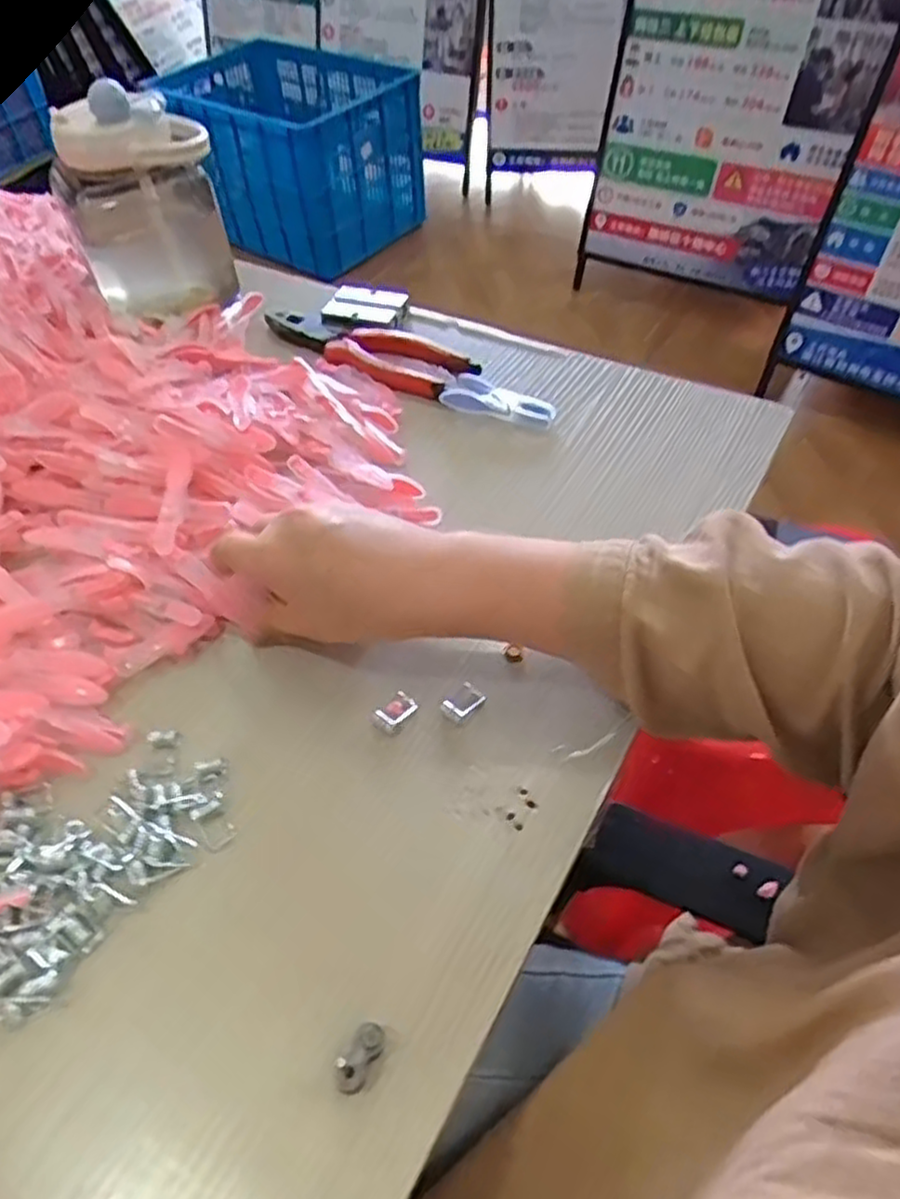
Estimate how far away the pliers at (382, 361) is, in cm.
58.9
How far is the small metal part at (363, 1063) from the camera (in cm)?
28.1
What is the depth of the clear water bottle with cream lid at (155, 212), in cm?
60.8
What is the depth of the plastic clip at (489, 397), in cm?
52.8
